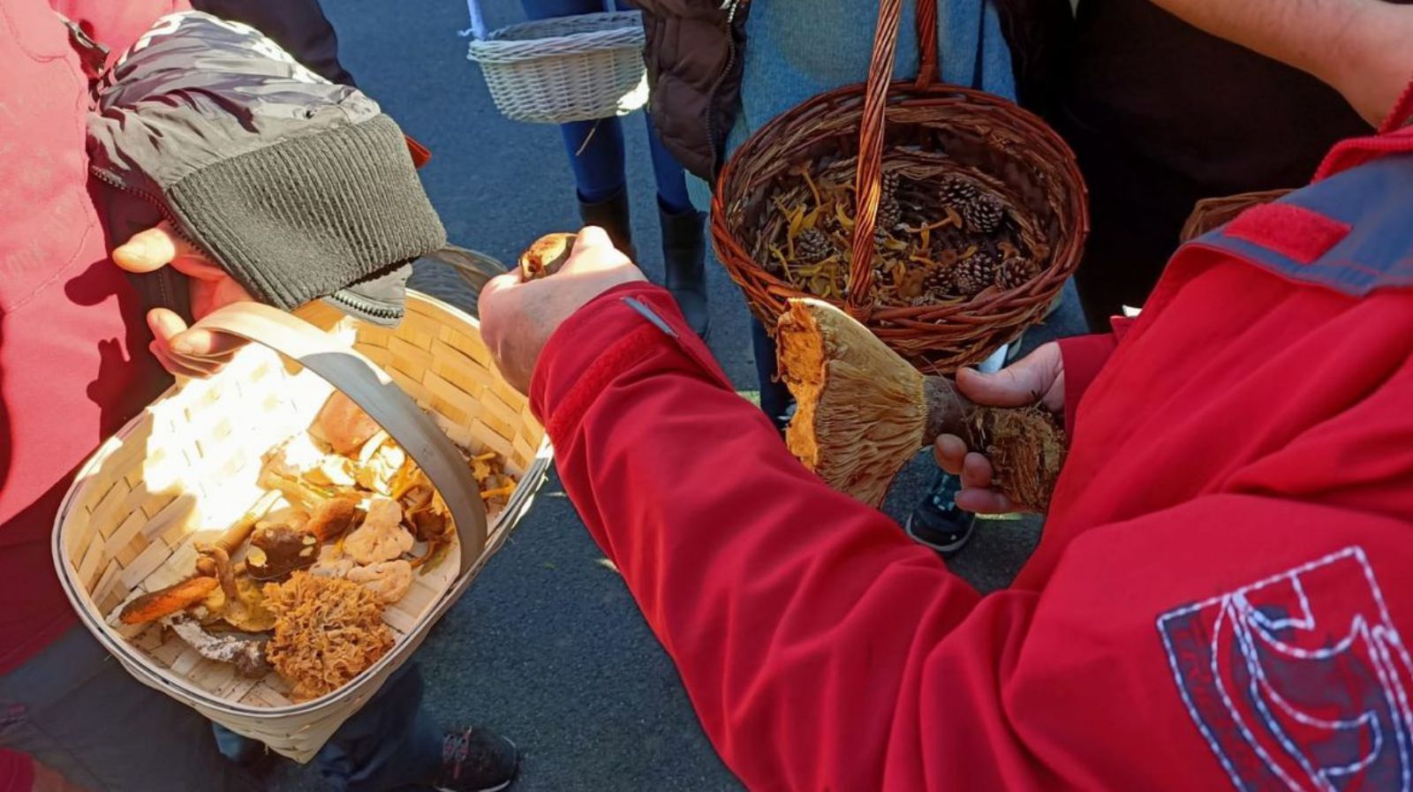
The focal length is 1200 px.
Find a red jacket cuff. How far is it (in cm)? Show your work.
Pixel: (608, 350)
Edges: (530, 396), (678, 309)
Size in the image = sqrt((678 - 530)^2 + (396 - 309)^2) = 172 px
Physical size: about 9.6 cm
Depth = focal length * physical size / size in the image = 1200 * 9.6 / 172 = 67.0 cm
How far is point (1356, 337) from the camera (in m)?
0.48
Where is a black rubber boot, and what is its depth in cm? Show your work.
Pixel: (687, 266)
Edges: (678, 214), (698, 335)
Size in the image = sqrt((698 - 678)^2 + (335 - 214)^2) = 123 px
Physical size: about 18.1 cm
Depth = focal length * physical size / size in the image = 1200 * 18.1 / 123 = 176.6 cm
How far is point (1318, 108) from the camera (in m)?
0.93
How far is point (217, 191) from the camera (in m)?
0.82
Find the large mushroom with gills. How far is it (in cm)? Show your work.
Pixel: (895, 411)
Edges: (779, 363), (1056, 476)
Size in the image = sqrt((1056 - 779)^2 + (476 - 363)^2) = 299 px
Physical size: about 20.0 cm
Depth = focal length * physical size / size in the image = 1200 * 20.0 / 299 = 80.3 cm
